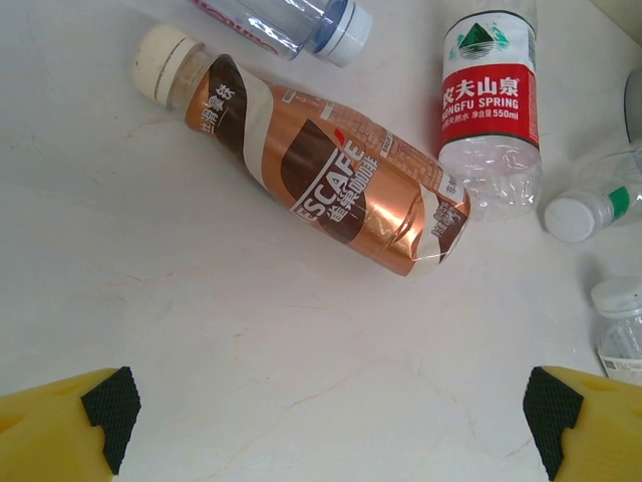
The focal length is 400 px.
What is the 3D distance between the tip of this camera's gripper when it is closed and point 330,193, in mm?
95

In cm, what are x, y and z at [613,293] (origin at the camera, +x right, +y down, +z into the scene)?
(24.1, 4.4, 32.2)

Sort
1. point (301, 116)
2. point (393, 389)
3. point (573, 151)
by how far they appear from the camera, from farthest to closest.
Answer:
point (573, 151), point (393, 389), point (301, 116)

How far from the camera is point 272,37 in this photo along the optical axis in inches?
7.86

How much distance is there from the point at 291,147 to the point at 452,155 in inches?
5.02

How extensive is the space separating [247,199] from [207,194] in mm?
20

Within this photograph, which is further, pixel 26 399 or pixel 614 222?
pixel 614 222

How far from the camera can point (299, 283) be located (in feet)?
0.680

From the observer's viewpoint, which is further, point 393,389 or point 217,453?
point 393,389

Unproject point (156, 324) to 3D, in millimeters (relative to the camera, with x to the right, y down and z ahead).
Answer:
(-71, 36, 170)

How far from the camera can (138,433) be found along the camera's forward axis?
0.159 m

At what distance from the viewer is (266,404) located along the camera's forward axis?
188 millimetres

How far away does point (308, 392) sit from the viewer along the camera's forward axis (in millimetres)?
199

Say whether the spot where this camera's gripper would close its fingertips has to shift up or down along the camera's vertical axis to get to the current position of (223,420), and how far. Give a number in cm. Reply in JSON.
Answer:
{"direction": "down", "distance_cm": 4.6}

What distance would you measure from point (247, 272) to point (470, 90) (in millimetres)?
179

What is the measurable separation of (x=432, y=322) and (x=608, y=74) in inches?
16.31

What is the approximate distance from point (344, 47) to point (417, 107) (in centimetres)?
8.9

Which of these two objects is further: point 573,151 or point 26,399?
point 573,151

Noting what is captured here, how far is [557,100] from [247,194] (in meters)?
0.343

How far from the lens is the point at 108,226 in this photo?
167 mm

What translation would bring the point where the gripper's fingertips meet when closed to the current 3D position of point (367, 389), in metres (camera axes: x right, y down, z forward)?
(0.024, 0.047, 0.124)

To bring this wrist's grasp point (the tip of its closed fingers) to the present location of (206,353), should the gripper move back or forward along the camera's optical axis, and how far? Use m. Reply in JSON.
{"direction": "forward", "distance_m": 0.084}

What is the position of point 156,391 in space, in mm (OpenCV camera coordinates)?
(-69, 63, 165)

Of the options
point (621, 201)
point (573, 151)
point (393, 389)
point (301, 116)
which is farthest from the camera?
point (573, 151)

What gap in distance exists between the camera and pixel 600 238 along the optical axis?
37.7cm

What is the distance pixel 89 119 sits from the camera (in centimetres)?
17.0

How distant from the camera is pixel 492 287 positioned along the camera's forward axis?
0.284 m
